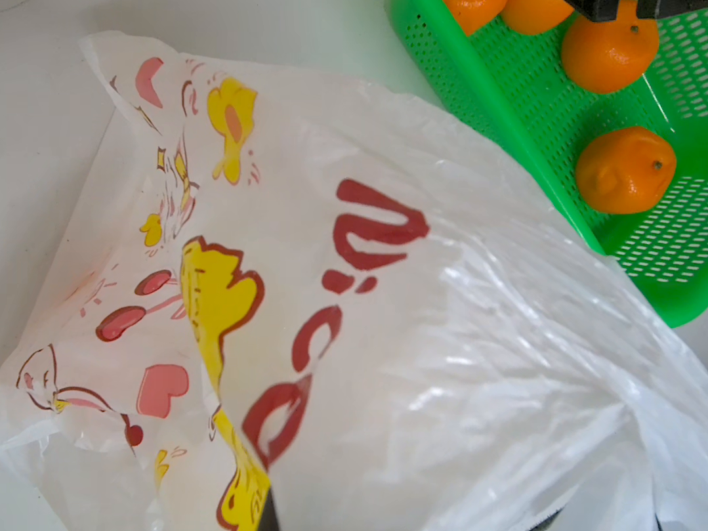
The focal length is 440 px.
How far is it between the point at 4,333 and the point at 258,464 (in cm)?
30.1

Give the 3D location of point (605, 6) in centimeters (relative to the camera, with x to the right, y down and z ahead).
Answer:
(16.9, -16.5, 32.0)

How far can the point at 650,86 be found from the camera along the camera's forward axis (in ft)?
1.582

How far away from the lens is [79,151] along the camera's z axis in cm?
30.2

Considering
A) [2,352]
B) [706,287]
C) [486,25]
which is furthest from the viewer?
[486,25]

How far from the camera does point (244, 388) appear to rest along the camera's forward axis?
0.330 feet

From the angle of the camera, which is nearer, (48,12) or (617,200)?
(48,12)

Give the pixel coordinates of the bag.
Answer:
[420, 340]

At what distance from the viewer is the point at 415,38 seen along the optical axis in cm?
36.2

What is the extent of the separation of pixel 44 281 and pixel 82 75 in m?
0.146

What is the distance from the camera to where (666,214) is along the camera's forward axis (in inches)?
18.17

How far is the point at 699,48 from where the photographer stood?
439mm

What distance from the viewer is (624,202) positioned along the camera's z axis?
0.436 m

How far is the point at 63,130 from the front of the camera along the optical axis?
298 mm

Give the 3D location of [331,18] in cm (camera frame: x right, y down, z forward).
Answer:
(-2.1, -19.7, 37.0)

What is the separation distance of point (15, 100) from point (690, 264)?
54.8 cm

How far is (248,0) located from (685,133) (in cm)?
44.8

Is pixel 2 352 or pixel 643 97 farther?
pixel 643 97
